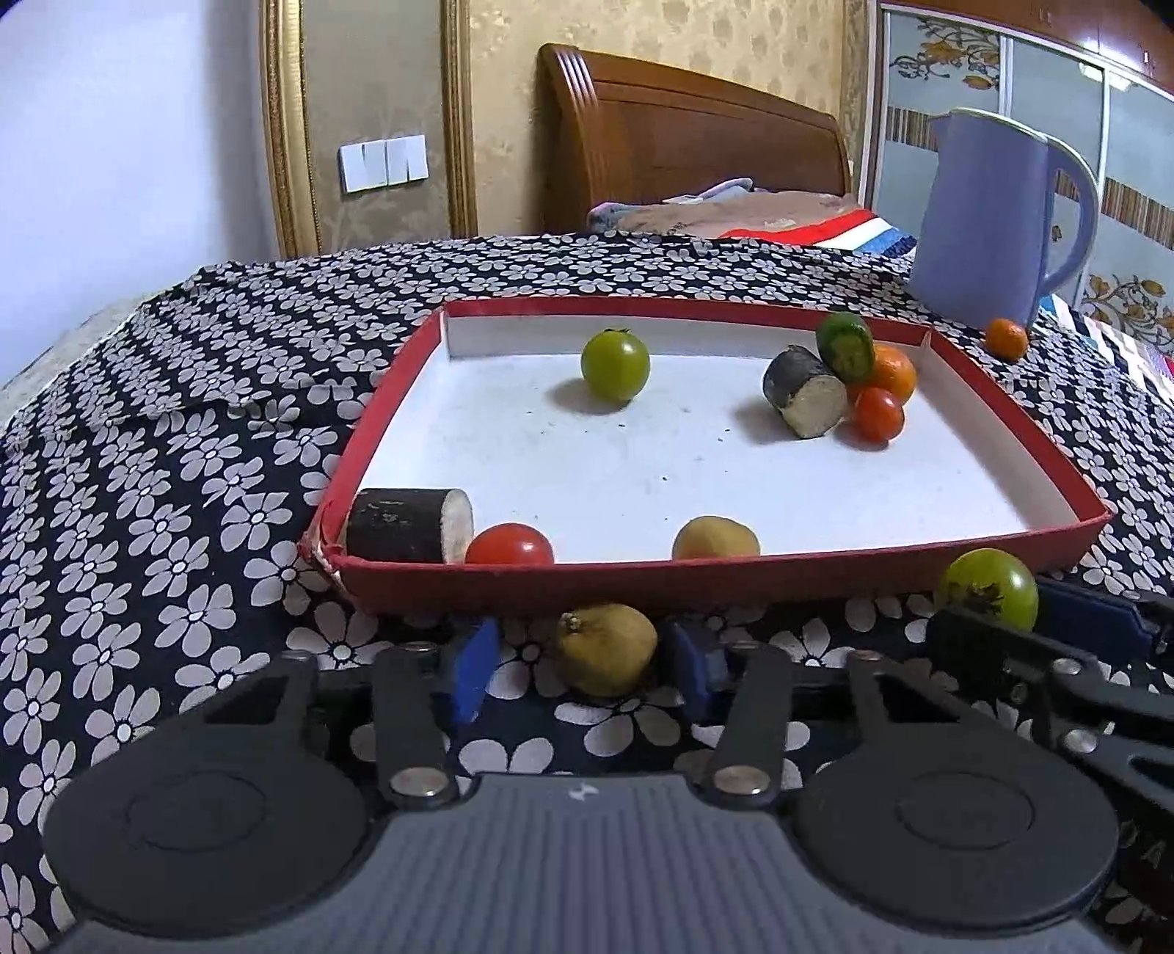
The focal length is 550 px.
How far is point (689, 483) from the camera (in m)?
0.23
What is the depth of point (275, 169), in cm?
69.0
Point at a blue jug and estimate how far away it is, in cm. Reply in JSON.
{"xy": [980, 266], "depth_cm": 40.5}
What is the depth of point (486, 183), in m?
1.05
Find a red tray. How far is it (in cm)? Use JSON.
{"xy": [483, 405], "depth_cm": 26.9}
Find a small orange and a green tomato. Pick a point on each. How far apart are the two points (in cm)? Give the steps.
Small orange: pixel (1009, 343), depth ≈ 36.4 cm
Green tomato: pixel (613, 362), depth ≈ 25.7 cm
Offset in the image plane ≈ 36.9 cm
Depth offset = 36.4 - 25.7 = 10.7 cm
Distance = √(offset in the image plane² + depth offset²) = √(36.9² + 10.7²) = 38.4 cm
